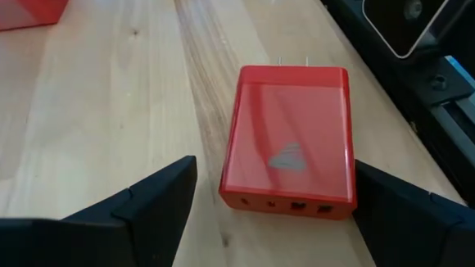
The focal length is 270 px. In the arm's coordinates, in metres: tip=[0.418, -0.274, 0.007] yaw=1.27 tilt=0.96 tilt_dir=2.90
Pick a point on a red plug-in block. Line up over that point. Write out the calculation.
Red plug-in block: at (289, 139)
Spot straight below the gripper: (268, 168)
Error right in the picture ≈ 0.008 m
Error up in the picture ≈ 0.002 m
Picture right, in the arm's axes = (cos(yaw), sin(yaw)) = (cos(1.27), sin(1.27)) = (0.296, 0.955)
Picture up, in the arm's axes = (-sin(yaw), cos(yaw)) = (-0.955, 0.296)
Move = error right × picture right + error up × picture up = 0.008 × (0.296, 0.955) + 0.002 × (-0.955, 0.296) = (0.000, 0.008) m
Target = tip + move = (0.418, -0.274) + (0.000, 0.008) = (0.418, -0.266) m
Distance to move = √(0.000² + 0.008²) = 0.008 m
Already lined up (within 0.02 m)? 0.008 < 0.02, so yes
